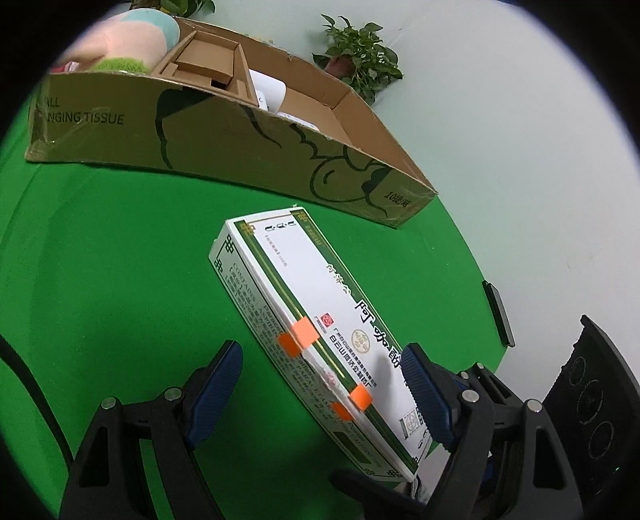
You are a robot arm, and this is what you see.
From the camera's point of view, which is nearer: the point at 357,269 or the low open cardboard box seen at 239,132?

low open cardboard box seen at 239,132

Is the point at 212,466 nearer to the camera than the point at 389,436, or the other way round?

point at 212,466

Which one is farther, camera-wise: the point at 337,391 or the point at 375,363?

point at 375,363

